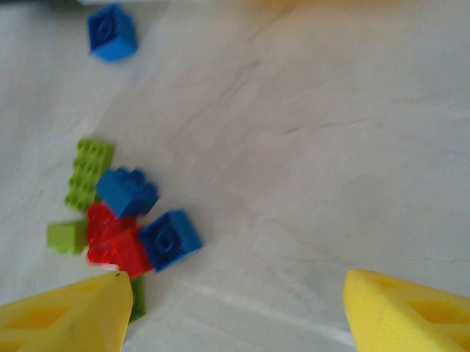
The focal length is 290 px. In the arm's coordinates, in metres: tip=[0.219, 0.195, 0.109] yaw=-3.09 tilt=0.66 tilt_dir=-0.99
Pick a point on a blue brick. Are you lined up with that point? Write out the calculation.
Blue brick: pixel (170, 237)
Where the gripper would land if it went straight down: (292, 246)
Gap right in the image ≈ -0.077 m
Gap up in the image ≈ 0.005 m
Image right, in the arm's axes = (cos(yaw), sin(yaw)) = (cos(-3.09), sin(-3.09)) = (-0.999, -0.052)
Image up, in the arm's axes = (-sin(yaw), cos(yaw)) = (0.052, -0.999)
Move = gap right × image right + gap up × image up = -0.077 × (-0.999, -0.052) + 0.005 × (0.052, -0.999) = (0.077, -0.001) m
New position = tip + move = (0.219, 0.195) + (0.077, -0.001) = (0.296, 0.194) m
Distance to move = √(0.077² + (-0.001)²) = 0.077 m
Lined up (within 0.02 m)? 0.077 ≥ 0.02, so no
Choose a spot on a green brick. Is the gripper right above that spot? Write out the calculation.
Green brick: pixel (137, 312)
Where the gripper would land if it went straight down: (292, 246)
Gap right in the image ≈ -0.119 m
Gap up in the image ≈ -0.054 m
Image right, in the arm's axes = (cos(yaw), sin(yaw)) = (cos(-3.09), sin(-3.09)) = (-0.999, -0.052)
Image up, in the arm's axes = (-sin(yaw), cos(yaw)) = (0.052, -0.999)
Move = gap right × image right + gap up × image up = -0.119 × (-0.999, -0.052) + (-0.054) × (0.052, -0.999) = (0.116, 0.060) m
New position = tip + move = (0.219, 0.195) + (0.116, 0.060) = (0.335, 0.255) m
Distance to move = √(0.116² + 0.060²) = 0.131 m
Lined up (within 0.02 m)? 0.131 ≥ 0.02, so no
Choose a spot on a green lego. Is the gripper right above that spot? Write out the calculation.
Green lego: pixel (95, 154)
Where the gripper would land if it went straight down: (292, 246)
Gap right in the image ≈ -0.154 m
Gap up in the image ≈ 0.069 m
Image right, in the arm's axes = (cos(yaw), sin(yaw)) = (cos(-3.09), sin(-3.09)) = (-0.999, -0.052)
Image up, in the arm's axes = (-sin(yaw), cos(yaw)) = (0.052, -0.999)
Move = gap right × image right + gap up × image up = -0.154 × (-0.999, -0.052) + 0.069 × (0.052, -0.999) = (0.157, -0.061) m
New position = tip + move = (0.219, 0.195) + (0.157, -0.061) = (0.376, 0.134) m
Distance to move = √(0.157² + (-0.061)²) = 0.168 m
Lined up (within 0.02 m)? 0.168 ≥ 0.02, so no
